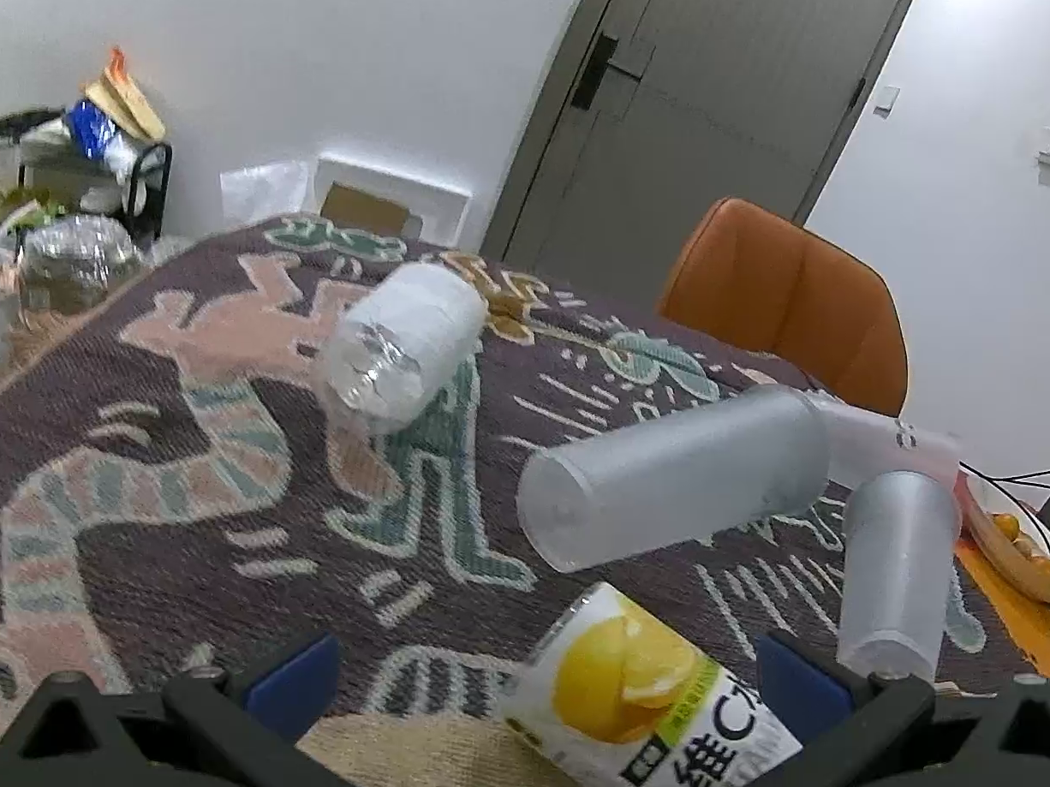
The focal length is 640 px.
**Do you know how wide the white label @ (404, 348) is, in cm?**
Maybe 6.3 centimetres.

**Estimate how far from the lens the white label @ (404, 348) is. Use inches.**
About 11.4 inches from the camera.

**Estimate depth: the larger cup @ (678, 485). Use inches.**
Maybe 12.2 inches.

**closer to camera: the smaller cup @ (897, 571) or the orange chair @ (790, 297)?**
Looks like the smaller cup.

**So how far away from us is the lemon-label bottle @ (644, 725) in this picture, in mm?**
It's 178 millimetres away.

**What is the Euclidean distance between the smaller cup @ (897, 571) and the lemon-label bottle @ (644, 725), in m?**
roughly 0.213 metres

